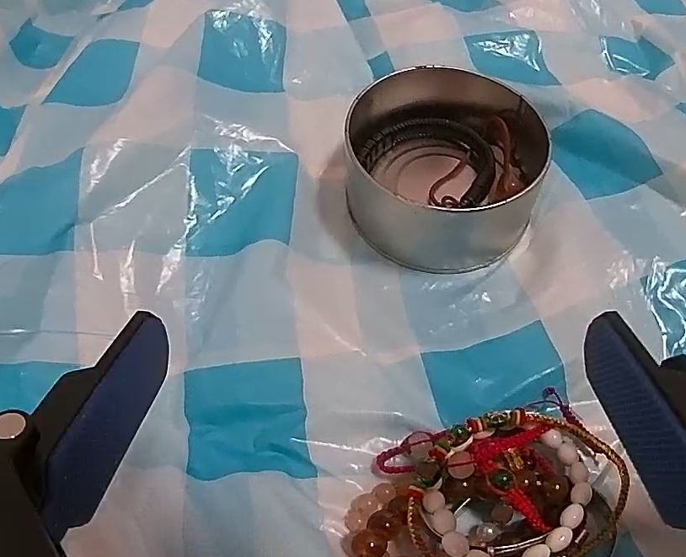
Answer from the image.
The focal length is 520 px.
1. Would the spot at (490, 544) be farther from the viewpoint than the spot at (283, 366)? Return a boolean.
false
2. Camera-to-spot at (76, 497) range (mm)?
74 mm
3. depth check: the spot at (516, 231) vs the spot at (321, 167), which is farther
the spot at (321, 167)
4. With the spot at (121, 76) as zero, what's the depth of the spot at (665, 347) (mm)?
-67 mm
